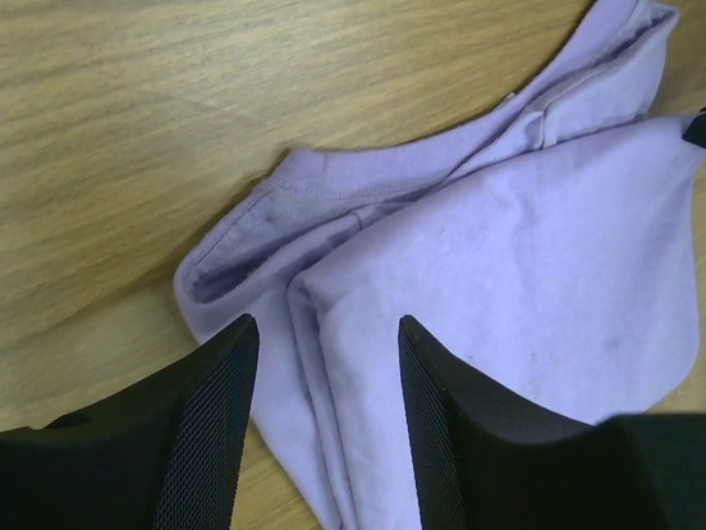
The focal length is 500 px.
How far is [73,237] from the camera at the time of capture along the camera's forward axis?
148 millimetres

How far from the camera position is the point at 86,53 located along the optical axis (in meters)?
0.14

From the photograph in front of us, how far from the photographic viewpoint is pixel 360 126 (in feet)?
0.62

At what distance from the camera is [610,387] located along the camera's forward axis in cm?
28.8

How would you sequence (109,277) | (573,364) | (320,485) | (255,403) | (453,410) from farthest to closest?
(573,364)
(320,485)
(255,403)
(109,277)
(453,410)

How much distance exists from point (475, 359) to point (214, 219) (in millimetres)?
133

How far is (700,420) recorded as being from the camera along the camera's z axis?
3.3 centimetres

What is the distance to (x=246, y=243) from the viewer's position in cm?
17.0

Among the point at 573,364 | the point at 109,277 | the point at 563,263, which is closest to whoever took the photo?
the point at 109,277

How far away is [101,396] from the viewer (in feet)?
0.55

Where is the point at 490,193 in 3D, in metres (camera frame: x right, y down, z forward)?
(0.057, -0.029, 0.208)

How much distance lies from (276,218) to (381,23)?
81mm

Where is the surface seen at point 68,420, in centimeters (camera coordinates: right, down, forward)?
(-4.3, 2.3, 7.4)

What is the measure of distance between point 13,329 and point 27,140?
5.6cm

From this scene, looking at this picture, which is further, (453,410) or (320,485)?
(320,485)

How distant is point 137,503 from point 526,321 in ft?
0.69

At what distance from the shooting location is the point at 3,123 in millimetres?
131

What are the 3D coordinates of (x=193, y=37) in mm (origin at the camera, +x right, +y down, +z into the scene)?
(-48, -68, 149)

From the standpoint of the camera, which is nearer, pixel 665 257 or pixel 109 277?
pixel 109 277

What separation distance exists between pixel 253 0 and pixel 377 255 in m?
0.09

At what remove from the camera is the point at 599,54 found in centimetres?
23.7

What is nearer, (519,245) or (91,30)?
(91,30)

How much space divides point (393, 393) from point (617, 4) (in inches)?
8.12
